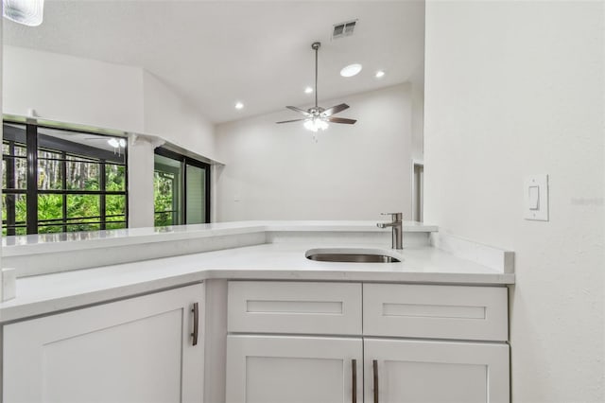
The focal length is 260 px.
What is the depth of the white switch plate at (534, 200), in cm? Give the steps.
Edge pixels: (537, 174), (537, 221)
Actual size ≈ 12.2 cm
Size in the image = 221 - 174 = 47 px
Depth = focal length · actual size / size in the image = 260 · 12.2 / 47 = 67.5 cm
